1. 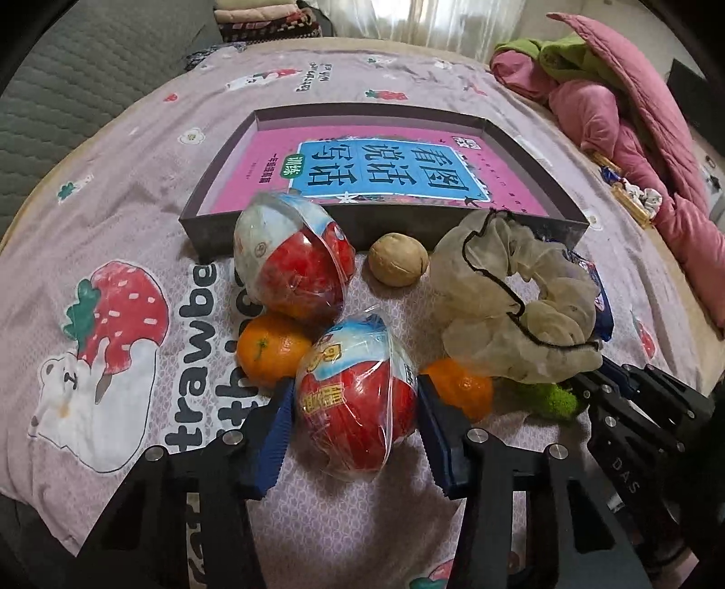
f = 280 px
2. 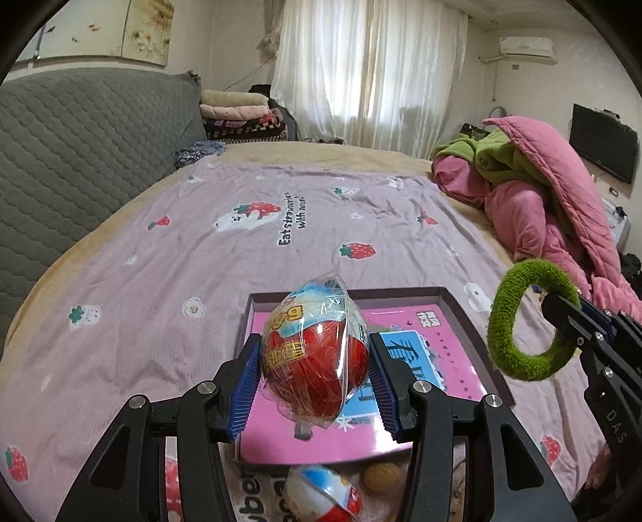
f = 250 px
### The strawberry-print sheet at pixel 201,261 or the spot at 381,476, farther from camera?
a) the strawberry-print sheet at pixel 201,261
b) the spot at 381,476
a

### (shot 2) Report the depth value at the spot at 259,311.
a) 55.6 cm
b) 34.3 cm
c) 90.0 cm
b

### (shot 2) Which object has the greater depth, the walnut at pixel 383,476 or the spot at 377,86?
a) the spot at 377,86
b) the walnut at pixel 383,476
a

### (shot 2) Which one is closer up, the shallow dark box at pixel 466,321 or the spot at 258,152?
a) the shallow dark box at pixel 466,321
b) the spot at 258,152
a

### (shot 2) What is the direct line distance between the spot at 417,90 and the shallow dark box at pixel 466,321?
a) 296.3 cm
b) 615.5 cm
a

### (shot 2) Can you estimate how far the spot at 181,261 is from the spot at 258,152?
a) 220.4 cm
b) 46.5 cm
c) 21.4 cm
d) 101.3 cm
d

